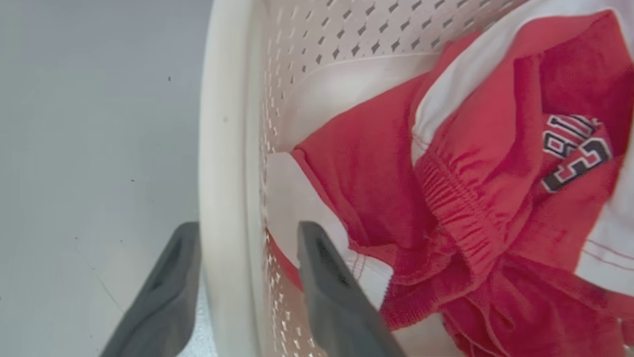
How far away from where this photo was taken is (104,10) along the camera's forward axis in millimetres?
254

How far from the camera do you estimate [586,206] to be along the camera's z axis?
7.02 inches

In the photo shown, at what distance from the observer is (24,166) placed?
0.772ft

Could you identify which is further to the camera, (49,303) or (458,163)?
(49,303)

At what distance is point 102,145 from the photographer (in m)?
0.246

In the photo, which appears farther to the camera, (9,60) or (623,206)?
(9,60)

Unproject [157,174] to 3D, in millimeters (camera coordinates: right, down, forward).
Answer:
(-108, -3, 251)

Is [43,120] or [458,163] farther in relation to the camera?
[43,120]

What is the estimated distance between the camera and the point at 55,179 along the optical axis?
238mm

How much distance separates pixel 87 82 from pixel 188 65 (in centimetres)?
7.0

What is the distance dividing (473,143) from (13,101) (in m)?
0.279

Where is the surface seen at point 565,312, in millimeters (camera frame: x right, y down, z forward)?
(121, 66, 204)

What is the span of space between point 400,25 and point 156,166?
0.171 m

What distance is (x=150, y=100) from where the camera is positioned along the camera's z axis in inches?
10.01

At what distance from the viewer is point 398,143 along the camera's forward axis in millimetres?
190

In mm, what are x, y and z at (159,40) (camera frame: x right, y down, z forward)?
(-108, -95, 258)

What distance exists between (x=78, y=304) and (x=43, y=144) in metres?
0.111

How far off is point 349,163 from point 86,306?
19.4 cm

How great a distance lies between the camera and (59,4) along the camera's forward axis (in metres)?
0.249

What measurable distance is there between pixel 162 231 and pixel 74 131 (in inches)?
3.57

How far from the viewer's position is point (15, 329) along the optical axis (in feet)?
0.732
